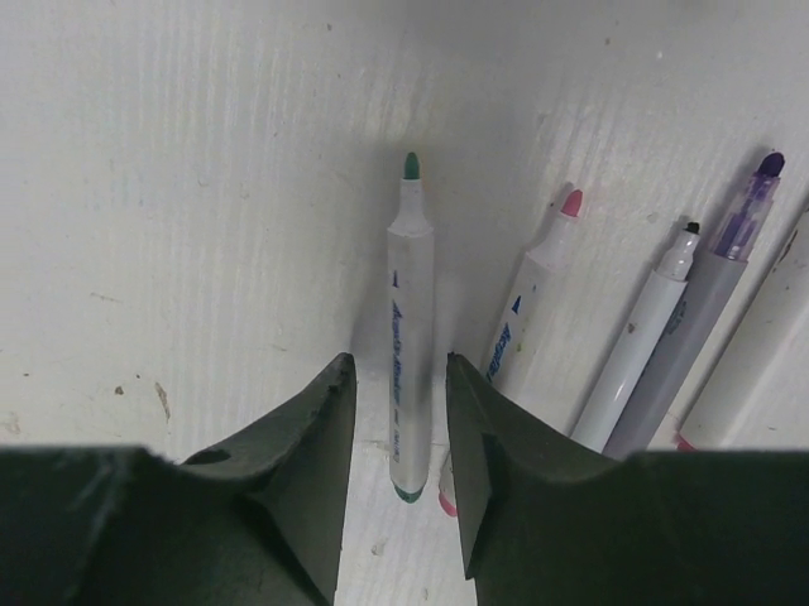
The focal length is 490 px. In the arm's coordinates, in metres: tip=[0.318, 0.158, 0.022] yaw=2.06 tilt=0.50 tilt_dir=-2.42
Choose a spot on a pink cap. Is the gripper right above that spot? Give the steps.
Pink cap: pixel (571, 207)
Spot straight below the gripper: (401, 364)
Offset right in the picture ≈ 0.043 m
Offset up in the picture ≈ 0.049 m
Picture right, in the arm's axes = (cos(yaw), sin(yaw)) = (cos(2.06), sin(2.06)) = (-0.470, 0.883)
Picture up, in the arm's axes = (-sin(yaw), cos(yaw)) = (-0.883, -0.470)
Move = offset right · picture right + offset up · picture up = 0.043 · (-0.470, 0.883) + 0.049 · (-0.883, -0.470) = (-0.063, 0.015) m
Target = tip + move = (0.318, 0.158) + (-0.063, 0.015) = (0.255, 0.173) m
Length of the move = √((-0.063)² + 0.015²) = 0.065 m
Lined up (within 0.02 m)? 0.065 ≥ 0.02, so no
